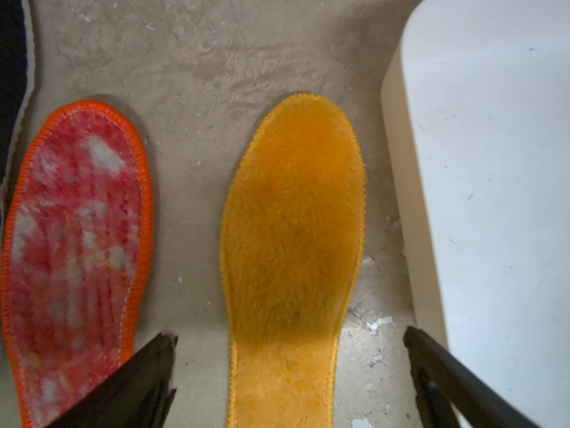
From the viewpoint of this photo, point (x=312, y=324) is 133mm away.
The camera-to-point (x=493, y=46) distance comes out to 131mm.
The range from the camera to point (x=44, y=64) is 139mm.
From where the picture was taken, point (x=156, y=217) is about 140mm away.
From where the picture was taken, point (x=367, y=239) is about 140mm away.
